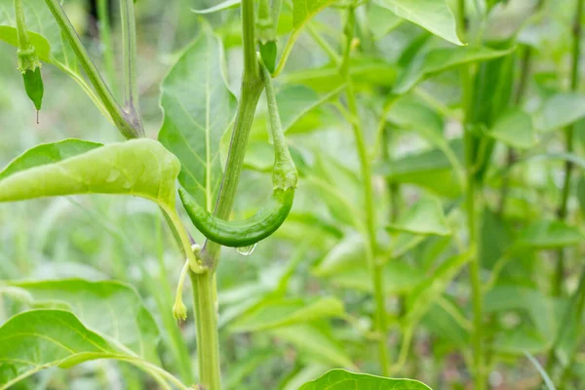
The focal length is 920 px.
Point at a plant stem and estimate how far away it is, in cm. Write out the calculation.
Pixel: (367, 200)
Endpoints: (349, 7), (387, 372)
Size in the image = √((387 - 349)² + (372 - 7)²) = 367 px
True size ≈ 20.4 cm
Depth = focal length · true size / size in the image = 920 · 20.4 / 367 = 51.1 cm
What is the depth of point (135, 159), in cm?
31.3
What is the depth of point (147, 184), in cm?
32.2
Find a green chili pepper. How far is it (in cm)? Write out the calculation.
Pixel: (272, 206)
Endpoints: (227, 245), (270, 77)
Size in the image = √((270 - 227)² + (245 - 77)²) = 173 px
True size ≈ 6.1 cm
Depth = focal length · true size / size in the image = 920 · 6.1 / 173 = 32.4 cm
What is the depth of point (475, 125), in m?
0.513
